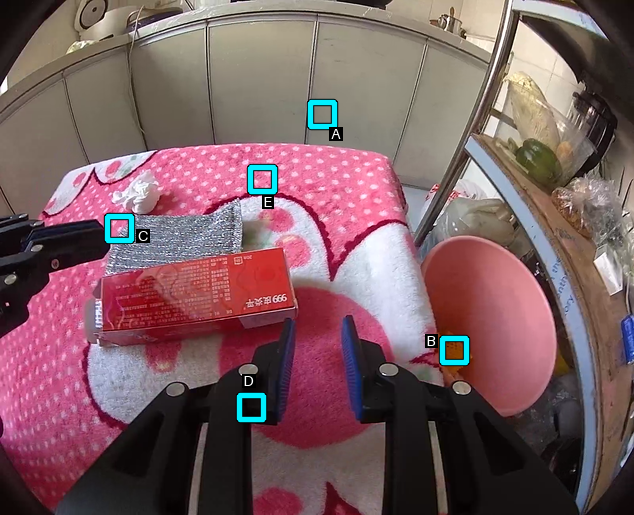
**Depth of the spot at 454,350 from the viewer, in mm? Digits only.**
338

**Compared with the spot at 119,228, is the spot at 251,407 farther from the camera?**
nope

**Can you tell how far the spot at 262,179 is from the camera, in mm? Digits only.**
240

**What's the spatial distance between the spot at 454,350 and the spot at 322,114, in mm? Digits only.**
894

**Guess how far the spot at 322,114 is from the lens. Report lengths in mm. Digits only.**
826

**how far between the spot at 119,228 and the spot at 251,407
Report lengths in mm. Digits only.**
233

